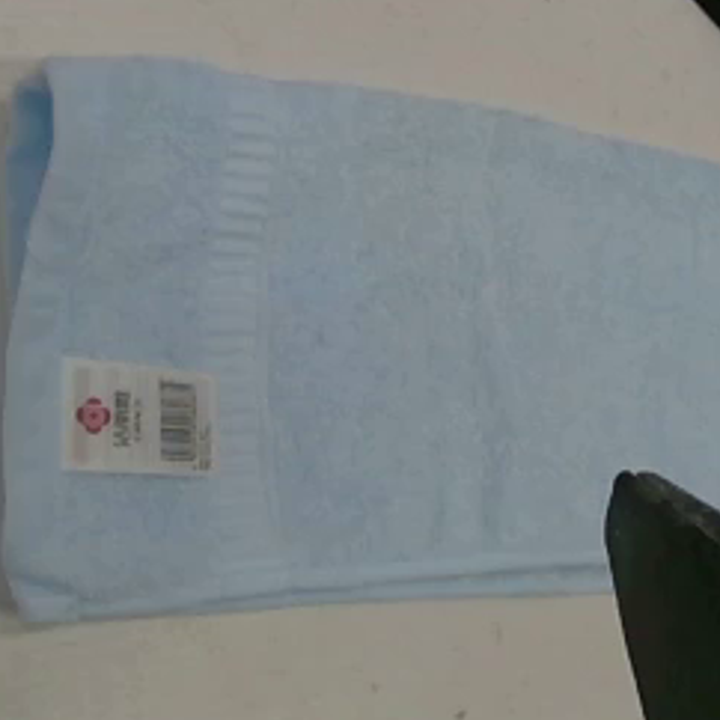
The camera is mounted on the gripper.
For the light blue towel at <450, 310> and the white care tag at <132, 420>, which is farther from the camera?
light blue towel
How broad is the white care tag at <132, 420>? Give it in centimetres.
2.9
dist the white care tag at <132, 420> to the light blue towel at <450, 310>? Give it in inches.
4.8
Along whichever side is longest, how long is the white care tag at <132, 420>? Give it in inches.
1.7
